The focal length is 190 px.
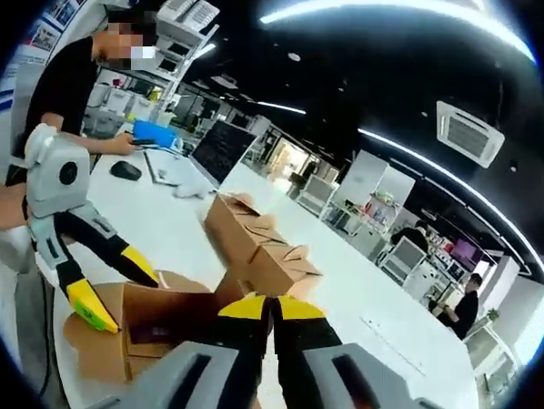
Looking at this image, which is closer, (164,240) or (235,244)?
(164,240)

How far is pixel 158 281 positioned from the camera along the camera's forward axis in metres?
0.153

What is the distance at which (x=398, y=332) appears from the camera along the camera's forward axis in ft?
1.270

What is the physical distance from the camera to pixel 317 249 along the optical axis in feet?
2.360

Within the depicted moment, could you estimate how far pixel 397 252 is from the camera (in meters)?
2.114

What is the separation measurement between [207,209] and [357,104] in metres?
3.671

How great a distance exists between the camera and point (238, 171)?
4.326 ft

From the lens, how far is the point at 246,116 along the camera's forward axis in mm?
5314

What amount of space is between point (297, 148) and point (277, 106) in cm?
142.4

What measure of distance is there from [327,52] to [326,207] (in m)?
2.403

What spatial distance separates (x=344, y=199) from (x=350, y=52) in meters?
3.797

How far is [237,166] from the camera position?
151.1 cm

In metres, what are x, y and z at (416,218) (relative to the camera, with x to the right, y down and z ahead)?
(4.359, 0.398, 4.597)

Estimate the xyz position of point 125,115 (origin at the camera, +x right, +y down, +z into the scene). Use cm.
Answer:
(-152.8, -94.3, 141.3)

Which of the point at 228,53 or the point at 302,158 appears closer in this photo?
the point at 228,53

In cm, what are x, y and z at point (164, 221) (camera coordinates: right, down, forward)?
(-23.9, 3.8, 37.8)

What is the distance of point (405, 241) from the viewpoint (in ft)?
6.680

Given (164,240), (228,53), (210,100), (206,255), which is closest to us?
(164,240)

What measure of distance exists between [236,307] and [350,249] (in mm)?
1023

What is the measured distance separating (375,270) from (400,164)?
4.925m

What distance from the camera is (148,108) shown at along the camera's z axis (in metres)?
1.579

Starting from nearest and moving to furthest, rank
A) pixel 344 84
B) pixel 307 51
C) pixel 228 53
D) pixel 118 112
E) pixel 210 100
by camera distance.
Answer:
pixel 118 112 → pixel 307 51 → pixel 344 84 → pixel 228 53 → pixel 210 100
